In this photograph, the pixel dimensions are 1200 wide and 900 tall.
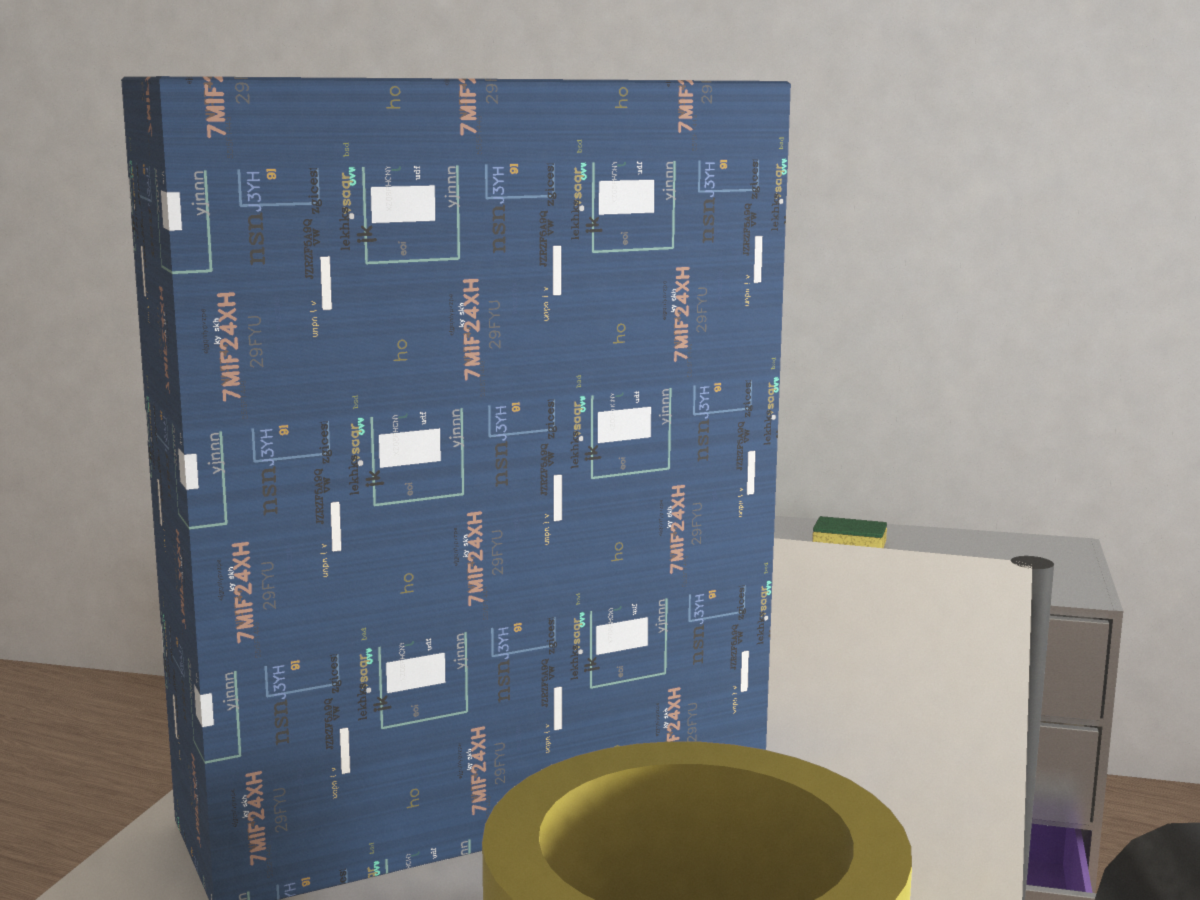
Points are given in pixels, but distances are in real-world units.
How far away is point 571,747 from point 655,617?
0.155 feet

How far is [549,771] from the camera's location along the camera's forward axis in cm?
38.3

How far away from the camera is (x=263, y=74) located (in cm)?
307.8

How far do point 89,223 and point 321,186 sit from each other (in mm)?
3110

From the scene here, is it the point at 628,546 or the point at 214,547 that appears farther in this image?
the point at 628,546

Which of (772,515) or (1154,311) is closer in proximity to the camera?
(772,515)

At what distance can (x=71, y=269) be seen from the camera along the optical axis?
3292 millimetres

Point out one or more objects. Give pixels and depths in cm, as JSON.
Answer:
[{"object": "box", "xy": [449, 444], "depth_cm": 40.2}]

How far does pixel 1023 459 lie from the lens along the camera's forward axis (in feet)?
9.55

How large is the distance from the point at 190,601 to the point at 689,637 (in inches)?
6.06

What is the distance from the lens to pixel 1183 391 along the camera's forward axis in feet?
9.22

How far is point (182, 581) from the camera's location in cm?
39.2

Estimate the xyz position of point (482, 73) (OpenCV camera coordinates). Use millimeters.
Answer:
(-241, -773, 2972)

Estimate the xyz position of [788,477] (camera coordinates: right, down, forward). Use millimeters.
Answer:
(394, 58, 3029)

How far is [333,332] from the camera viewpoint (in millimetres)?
380

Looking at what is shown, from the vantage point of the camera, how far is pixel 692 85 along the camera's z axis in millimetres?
410

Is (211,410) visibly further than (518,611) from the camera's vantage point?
No

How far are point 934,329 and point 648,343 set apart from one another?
256.0cm
